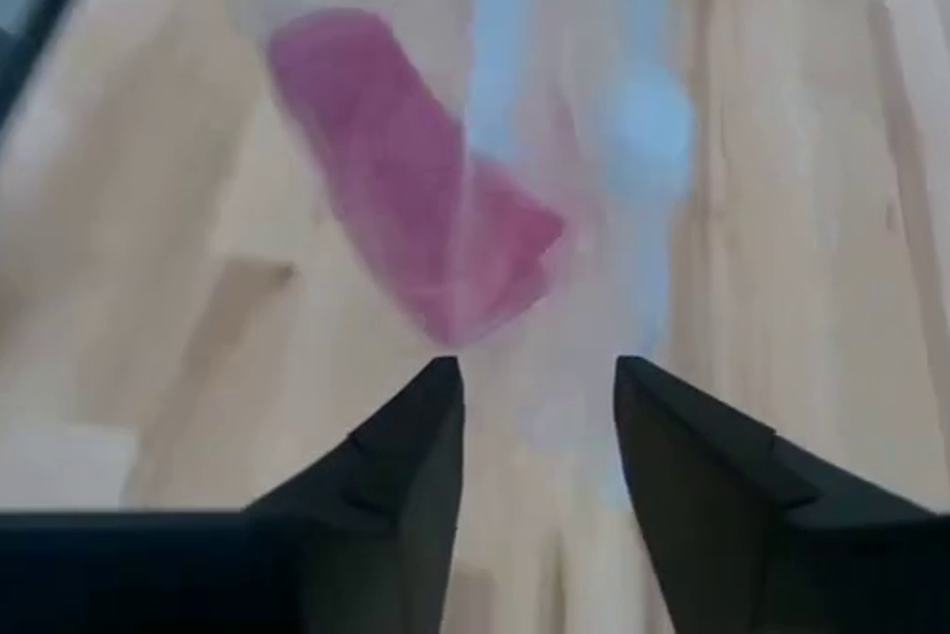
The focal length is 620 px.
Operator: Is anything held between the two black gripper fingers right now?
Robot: No, the fingers are open with nothing gripped between them.
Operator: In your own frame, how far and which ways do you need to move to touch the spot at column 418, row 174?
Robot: 38mm left, then 6mm up, then 178mm forward
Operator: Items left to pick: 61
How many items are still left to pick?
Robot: 61 items
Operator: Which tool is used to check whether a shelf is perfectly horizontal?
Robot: A spirit level
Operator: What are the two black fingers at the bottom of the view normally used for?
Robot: They are used to close around objects so they can be held and moved.
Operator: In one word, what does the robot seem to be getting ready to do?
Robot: Picking
